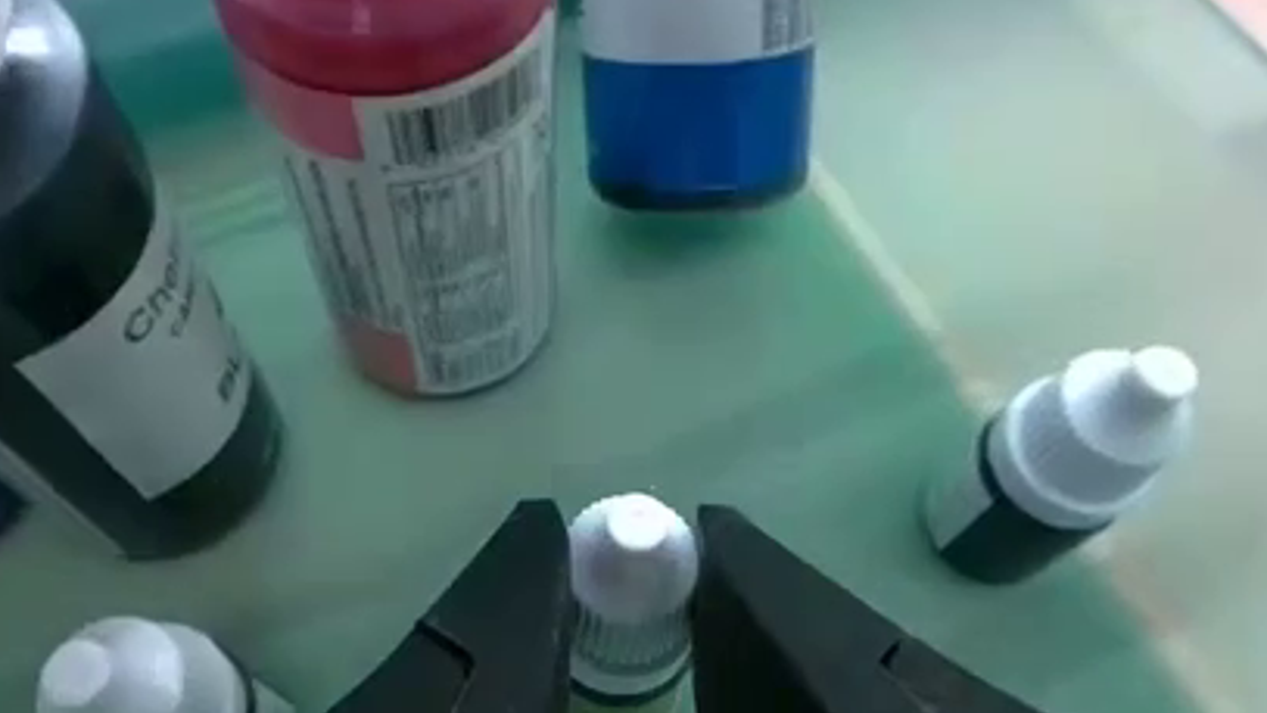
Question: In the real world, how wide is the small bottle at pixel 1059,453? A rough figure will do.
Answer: 2 cm.

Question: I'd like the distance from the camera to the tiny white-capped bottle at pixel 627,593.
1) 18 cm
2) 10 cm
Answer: 2)

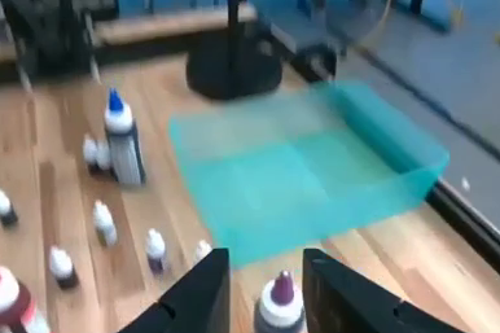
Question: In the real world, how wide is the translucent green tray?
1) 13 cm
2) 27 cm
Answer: 2)

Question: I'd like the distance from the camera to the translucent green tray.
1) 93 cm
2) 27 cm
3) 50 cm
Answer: 3)

